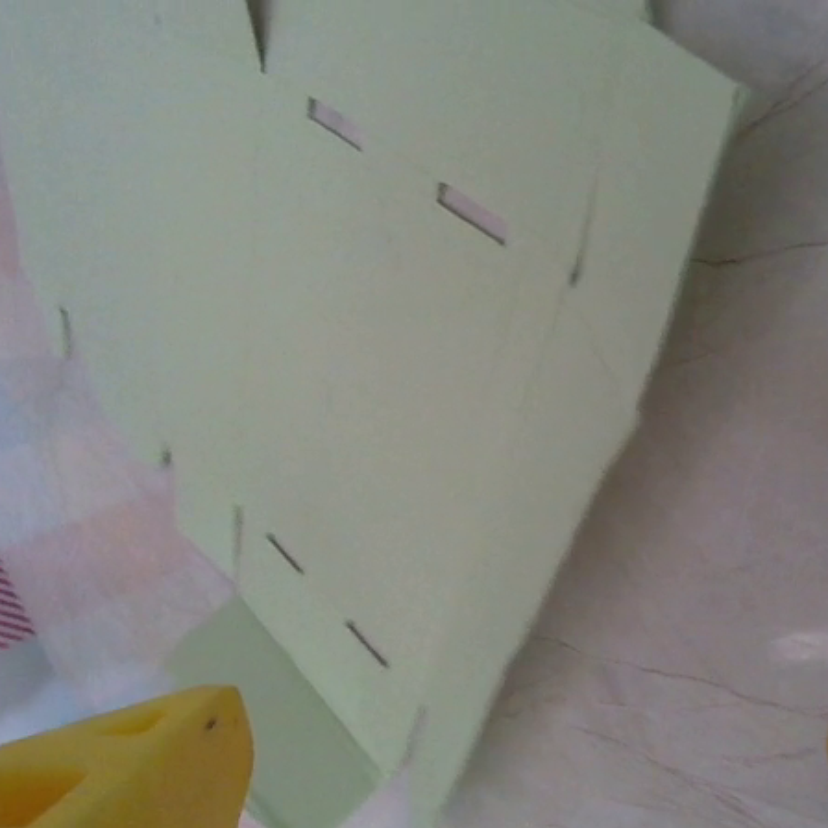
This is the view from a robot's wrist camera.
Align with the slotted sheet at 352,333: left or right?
left

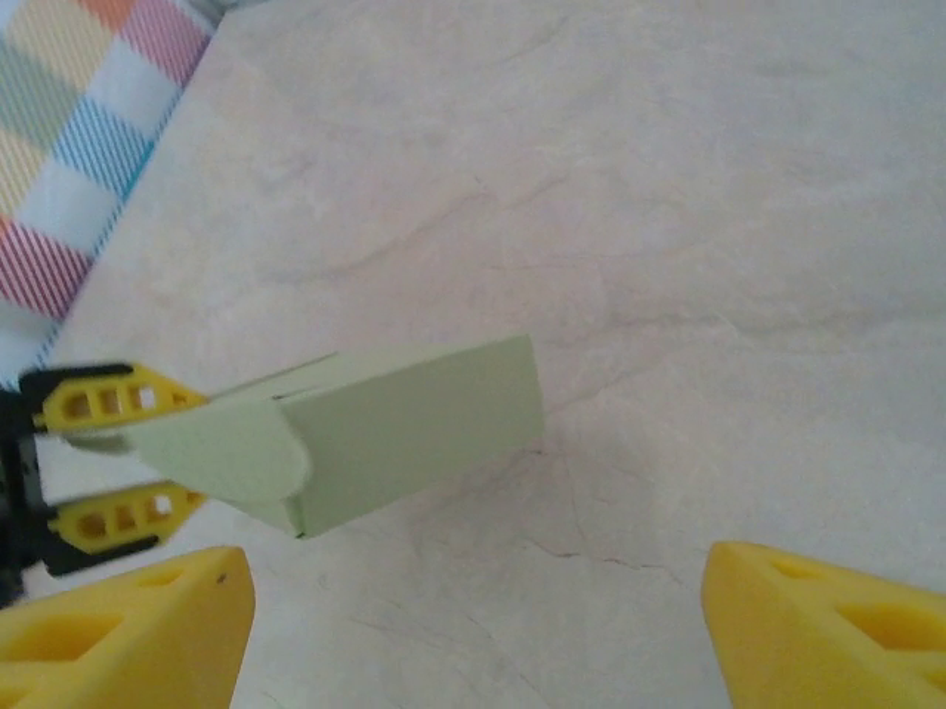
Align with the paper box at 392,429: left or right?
left

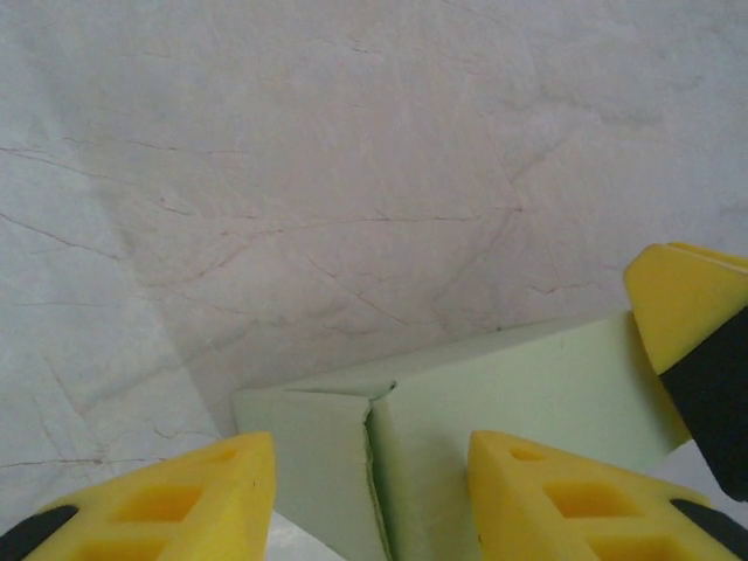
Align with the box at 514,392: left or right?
right

